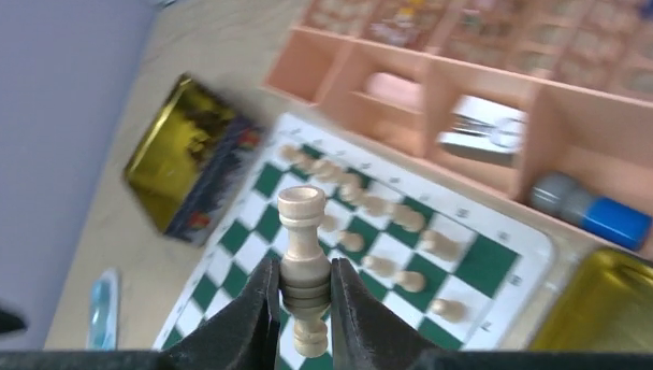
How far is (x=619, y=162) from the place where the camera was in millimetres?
307

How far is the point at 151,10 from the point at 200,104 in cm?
41.5

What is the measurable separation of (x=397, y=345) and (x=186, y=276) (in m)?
0.513

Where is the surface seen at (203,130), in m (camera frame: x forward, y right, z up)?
(0.613, -0.162, 0.070)

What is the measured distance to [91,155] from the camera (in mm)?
825

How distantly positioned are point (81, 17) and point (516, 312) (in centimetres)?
84.5

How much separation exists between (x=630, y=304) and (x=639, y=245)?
3.8 cm

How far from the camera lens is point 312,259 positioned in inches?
5.33

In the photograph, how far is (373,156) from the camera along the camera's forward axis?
0.438 m

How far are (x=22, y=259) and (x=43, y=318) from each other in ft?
0.348

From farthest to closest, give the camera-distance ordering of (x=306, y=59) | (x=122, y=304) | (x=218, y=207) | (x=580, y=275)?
(x=122, y=304)
(x=218, y=207)
(x=306, y=59)
(x=580, y=275)

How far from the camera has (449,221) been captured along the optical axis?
36.6cm

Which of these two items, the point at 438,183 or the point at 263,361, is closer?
the point at 263,361

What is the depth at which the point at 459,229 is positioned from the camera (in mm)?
359

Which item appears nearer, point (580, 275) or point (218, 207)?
point (580, 275)

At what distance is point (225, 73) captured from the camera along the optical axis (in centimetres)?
65.9

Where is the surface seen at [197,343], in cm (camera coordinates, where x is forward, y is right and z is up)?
(7.8, -2.2, -2.7)

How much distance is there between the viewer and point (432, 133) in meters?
0.353

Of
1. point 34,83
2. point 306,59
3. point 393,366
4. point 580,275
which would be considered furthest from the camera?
point 34,83

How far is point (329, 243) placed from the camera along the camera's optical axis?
0.433m

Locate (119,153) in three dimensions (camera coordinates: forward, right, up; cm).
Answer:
(78.7, -35.3, 5.4)

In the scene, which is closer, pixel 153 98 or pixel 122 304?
pixel 122 304

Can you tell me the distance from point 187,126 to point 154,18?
40.0 centimetres
